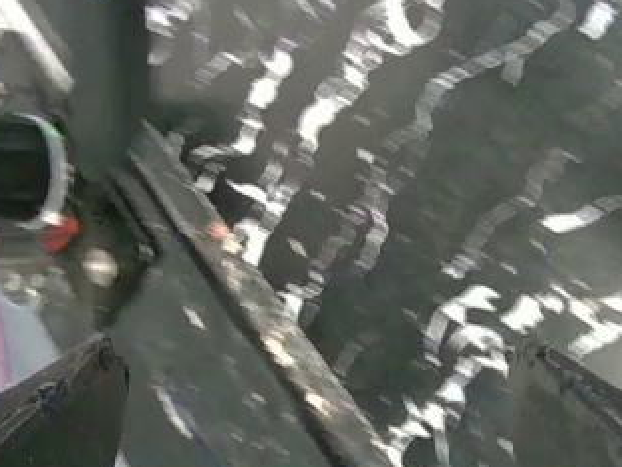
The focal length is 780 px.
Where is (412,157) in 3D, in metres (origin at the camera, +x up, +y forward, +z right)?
(0.030, 0.314, 0.041)

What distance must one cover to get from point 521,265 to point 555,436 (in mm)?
176

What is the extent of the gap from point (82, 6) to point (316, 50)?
7.76 inches

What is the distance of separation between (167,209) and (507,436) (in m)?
0.211

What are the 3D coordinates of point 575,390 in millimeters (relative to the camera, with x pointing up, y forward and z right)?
(-22, 110, 38)

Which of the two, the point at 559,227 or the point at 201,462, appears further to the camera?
the point at 201,462

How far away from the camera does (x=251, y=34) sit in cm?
36.7

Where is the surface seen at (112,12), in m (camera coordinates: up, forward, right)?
(0.043, 0.155, -0.039)

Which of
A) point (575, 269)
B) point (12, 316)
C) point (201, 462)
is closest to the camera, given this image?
point (575, 269)

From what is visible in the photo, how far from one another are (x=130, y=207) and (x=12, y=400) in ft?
1.081

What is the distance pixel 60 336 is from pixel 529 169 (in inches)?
12.21

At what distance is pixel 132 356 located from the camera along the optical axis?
1.415ft

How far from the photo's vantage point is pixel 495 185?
292 millimetres

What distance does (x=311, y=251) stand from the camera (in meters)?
0.349

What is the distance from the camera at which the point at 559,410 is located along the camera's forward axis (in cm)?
11.5

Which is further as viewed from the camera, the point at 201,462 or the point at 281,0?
the point at 201,462

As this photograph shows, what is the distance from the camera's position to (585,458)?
0.103 metres

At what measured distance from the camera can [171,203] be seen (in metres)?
0.408

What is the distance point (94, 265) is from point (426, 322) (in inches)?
8.33

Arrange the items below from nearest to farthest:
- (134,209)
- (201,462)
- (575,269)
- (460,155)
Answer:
(575,269) → (460,155) → (201,462) → (134,209)

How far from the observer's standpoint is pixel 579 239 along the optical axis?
0.273 metres

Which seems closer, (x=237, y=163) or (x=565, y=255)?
(x=565, y=255)

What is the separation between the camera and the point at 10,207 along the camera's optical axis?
421 millimetres
